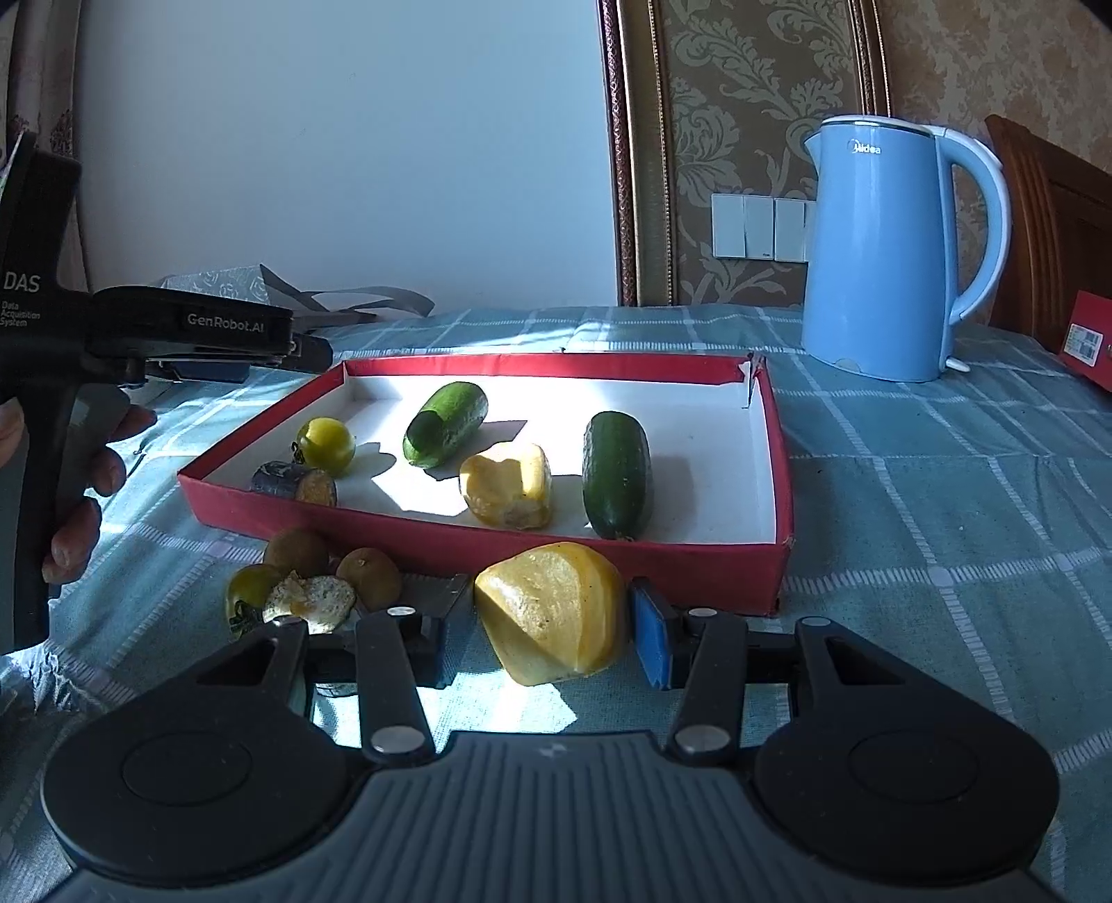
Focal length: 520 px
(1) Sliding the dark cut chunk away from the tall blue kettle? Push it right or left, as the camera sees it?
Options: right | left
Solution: left
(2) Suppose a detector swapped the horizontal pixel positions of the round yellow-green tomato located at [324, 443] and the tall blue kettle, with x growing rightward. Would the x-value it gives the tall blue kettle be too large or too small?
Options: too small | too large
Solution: too small
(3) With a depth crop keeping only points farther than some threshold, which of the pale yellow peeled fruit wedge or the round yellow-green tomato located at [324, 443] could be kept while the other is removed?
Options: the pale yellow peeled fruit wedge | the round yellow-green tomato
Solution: the round yellow-green tomato
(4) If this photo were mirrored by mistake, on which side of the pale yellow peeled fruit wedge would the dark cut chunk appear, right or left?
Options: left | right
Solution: right
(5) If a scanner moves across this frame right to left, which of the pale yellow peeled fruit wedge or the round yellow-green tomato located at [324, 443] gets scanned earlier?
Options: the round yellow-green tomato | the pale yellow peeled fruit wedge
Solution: the pale yellow peeled fruit wedge
